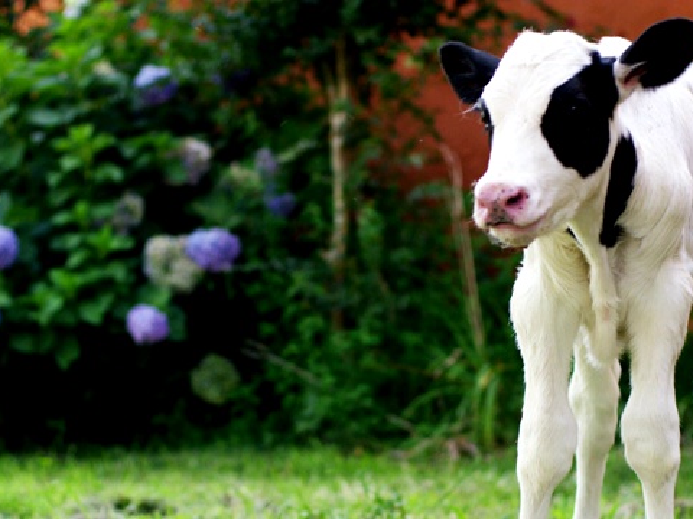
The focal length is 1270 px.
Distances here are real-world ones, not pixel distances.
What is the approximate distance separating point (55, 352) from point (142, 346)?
0.48 metres

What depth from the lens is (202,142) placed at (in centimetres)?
713

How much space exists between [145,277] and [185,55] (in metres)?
1.38

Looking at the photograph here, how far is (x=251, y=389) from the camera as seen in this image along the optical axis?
6.91 m

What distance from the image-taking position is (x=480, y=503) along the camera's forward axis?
469cm

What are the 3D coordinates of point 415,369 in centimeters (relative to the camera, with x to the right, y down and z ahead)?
(35, 57, 656)

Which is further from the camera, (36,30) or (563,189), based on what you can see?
(36,30)

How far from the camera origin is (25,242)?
6.59 metres

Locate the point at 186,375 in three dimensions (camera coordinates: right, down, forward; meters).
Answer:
(-0.89, 0.65, 7.12)

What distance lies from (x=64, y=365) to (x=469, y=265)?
2114mm

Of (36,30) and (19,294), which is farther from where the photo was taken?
(36,30)

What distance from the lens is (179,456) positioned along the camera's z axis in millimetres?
6393

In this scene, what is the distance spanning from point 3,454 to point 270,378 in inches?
56.6

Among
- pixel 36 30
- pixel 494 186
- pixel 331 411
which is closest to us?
pixel 494 186

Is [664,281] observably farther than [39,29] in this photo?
No

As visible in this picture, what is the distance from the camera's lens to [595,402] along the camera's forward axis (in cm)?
337

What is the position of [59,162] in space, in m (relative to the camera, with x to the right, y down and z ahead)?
(-1.54, -0.52, 6.82)

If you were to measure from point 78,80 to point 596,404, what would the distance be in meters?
4.41

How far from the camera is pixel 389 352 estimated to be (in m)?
6.75

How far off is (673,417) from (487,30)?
413 centimetres

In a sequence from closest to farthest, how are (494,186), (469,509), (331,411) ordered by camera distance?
1. (494,186)
2. (469,509)
3. (331,411)

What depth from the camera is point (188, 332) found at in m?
6.98

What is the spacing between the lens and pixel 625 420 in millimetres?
2998
